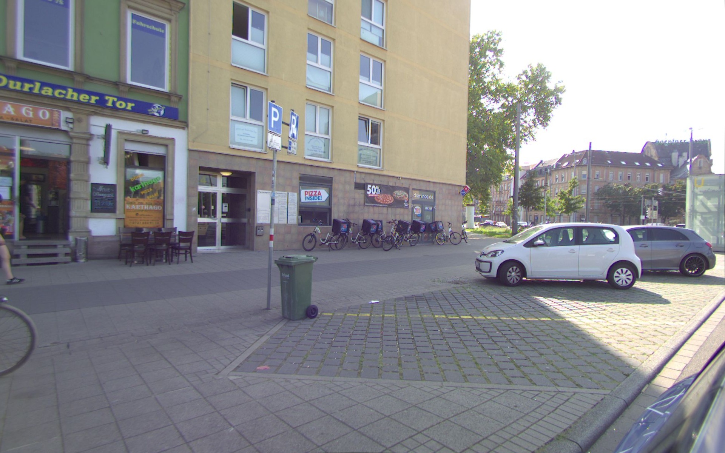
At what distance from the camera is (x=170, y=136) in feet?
38.3

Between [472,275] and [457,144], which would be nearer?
[472,275]

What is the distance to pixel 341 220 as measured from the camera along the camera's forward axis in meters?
14.7

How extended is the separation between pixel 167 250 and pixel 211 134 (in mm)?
3850

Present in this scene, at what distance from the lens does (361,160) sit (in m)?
16.8

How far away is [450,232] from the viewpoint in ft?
67.0

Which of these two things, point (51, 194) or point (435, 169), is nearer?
point (51, 194)

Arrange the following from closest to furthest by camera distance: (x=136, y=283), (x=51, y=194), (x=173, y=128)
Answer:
(x=136, y=283) → (x=173, y=128) → (x=51, y=194)

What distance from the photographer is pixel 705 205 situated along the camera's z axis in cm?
2109

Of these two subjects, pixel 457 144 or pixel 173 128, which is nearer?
pixel 173 128

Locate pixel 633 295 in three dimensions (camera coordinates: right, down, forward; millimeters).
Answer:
(5480, 1394, 7463)

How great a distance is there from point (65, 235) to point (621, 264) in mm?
14140

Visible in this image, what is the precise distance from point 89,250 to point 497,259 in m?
10.8

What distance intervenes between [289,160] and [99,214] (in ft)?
20.7

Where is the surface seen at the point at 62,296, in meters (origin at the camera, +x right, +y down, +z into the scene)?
(-5.07, 1.22, 6.43)

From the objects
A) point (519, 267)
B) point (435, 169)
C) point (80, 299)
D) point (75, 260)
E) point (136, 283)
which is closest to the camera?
point (80, 299)

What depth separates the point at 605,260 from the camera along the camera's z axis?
8.51 metres

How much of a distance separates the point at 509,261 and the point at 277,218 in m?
8.44

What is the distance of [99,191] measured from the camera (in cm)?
1050

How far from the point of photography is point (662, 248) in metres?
10.7

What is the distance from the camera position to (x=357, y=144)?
16408mm

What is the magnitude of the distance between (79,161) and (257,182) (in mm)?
5165

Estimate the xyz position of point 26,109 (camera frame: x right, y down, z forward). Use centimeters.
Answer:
(-821, -269, 929)
